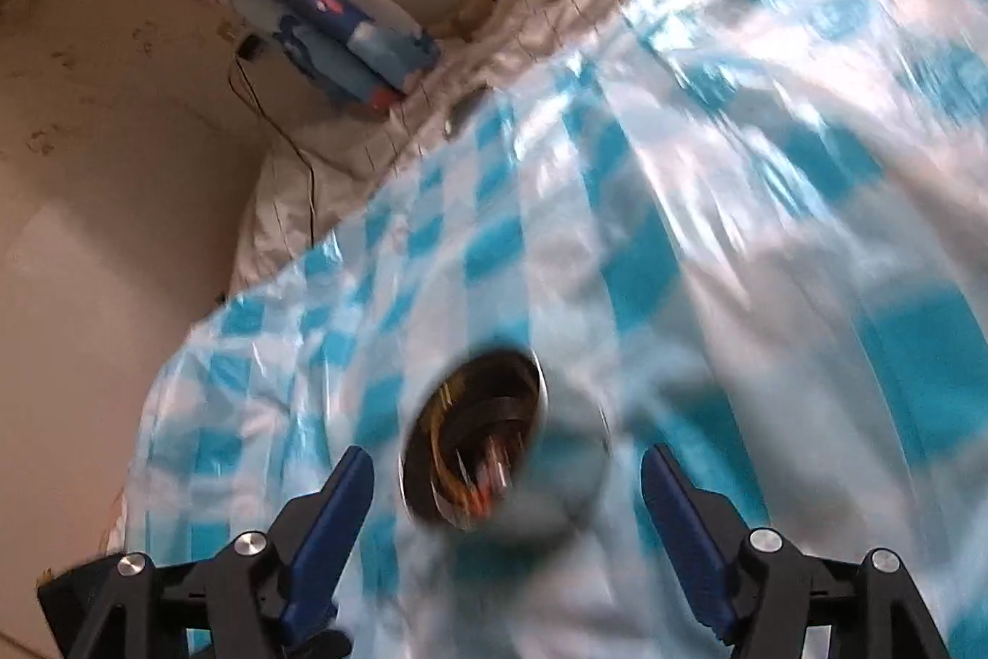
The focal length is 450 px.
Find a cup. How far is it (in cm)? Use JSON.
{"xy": [578, 472], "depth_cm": 18.2}
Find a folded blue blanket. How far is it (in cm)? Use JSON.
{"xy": [337, 49], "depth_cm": 67.3}
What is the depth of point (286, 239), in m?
0.69
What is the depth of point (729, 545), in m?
0.07
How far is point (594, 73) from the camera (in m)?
0.38
